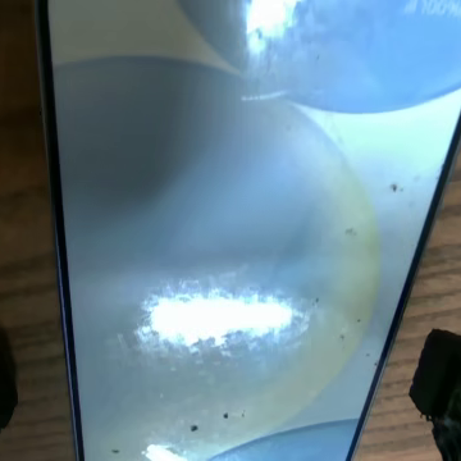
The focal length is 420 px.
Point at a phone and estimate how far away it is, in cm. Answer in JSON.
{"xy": [256, 119], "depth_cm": 8.0}
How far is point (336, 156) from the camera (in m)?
0.085
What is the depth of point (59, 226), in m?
0.085
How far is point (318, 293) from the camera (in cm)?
10.0
